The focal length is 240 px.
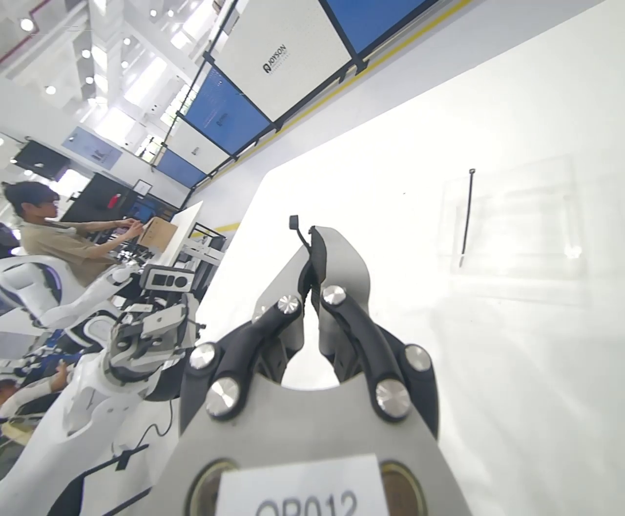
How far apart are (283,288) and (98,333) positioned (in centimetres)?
183.8

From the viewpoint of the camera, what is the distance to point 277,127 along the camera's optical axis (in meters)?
3.05

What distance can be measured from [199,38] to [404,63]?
15.259 ft

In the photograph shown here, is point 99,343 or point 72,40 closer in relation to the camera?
point 99,343

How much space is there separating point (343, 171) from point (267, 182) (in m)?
0.35

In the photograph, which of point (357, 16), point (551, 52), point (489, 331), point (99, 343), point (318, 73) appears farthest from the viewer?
point (318, 73)

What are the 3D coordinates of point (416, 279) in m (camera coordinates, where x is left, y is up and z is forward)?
(-0.117, -0.040, 0.257)

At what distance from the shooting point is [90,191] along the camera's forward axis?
3306 millimetres

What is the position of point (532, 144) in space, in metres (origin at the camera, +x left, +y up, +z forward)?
(-0.235, 0.109, 0.241)

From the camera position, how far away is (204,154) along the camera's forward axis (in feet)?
12.80

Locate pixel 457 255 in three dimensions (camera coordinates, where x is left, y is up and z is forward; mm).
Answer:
(-153, -11, 240)

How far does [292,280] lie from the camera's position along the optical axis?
0.10 m

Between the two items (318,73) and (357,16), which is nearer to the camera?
(357,16)

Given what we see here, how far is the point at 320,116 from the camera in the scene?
223.8 cm

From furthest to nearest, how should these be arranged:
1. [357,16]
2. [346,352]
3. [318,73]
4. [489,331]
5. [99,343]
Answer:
[318,73], [357,16], [99,343], [489,331], [346,352]

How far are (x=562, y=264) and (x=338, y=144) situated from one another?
1.466 ft

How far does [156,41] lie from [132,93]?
1156 mm

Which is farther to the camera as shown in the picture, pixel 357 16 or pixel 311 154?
pixel 357 16

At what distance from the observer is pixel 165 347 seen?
24.5 centimetres

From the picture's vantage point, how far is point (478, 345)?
0.19 m

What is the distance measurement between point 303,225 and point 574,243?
14.72 inches

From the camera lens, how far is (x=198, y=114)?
10.485ft

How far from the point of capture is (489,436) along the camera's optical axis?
16.2 centimetres
